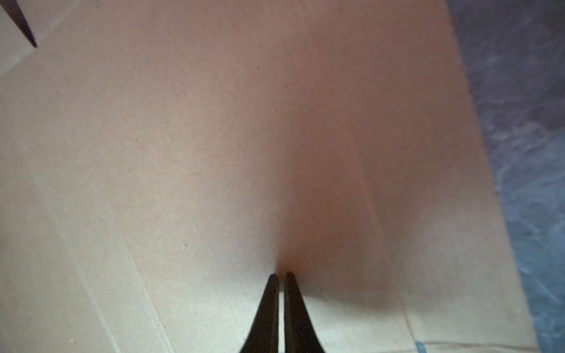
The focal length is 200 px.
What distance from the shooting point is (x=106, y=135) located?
108 millimetres

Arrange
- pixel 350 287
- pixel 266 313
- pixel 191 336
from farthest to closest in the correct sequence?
pixel 191 336, pixel 350 287, pixel 266 313

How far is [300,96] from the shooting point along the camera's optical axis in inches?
3.23

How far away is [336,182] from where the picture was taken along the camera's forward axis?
0.09 m

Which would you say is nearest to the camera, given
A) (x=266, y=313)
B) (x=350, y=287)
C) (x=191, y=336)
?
(x=266, y=313)

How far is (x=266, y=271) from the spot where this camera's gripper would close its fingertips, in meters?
0.009

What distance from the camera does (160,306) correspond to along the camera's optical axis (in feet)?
0.40

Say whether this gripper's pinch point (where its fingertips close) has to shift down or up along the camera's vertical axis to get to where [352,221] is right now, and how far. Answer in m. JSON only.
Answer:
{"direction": "up", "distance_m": 0.030}

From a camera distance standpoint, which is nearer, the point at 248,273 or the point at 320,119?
the point at 320,119

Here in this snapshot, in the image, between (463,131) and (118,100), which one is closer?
(463,131)

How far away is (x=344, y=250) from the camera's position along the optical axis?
3.52 inches

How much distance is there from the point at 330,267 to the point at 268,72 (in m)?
0.09

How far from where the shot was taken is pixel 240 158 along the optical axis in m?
0.09

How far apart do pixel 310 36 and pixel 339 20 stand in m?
0.01

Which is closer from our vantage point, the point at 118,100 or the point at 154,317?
the point at 118,100

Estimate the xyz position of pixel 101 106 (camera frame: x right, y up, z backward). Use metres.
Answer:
(-0.095, 0.032, -0.106)

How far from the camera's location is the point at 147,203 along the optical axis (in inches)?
4.31

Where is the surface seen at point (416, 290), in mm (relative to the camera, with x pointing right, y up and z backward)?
(59, -48, -85)

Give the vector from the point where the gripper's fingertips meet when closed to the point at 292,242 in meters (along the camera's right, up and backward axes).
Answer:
(0.007, 0.019, 0.000)

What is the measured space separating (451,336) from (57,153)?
0.733ft

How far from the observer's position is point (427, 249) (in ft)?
0.27

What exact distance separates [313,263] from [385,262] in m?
0.03

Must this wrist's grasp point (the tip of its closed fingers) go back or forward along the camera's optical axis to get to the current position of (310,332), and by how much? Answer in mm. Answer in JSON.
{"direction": "back", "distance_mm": 33}

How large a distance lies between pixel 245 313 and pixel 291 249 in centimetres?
4.7

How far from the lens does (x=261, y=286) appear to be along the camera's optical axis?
0.10m

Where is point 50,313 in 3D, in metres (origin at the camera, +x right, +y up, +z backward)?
(-0.174, -0.101, -0.151)

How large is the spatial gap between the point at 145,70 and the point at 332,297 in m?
0.14
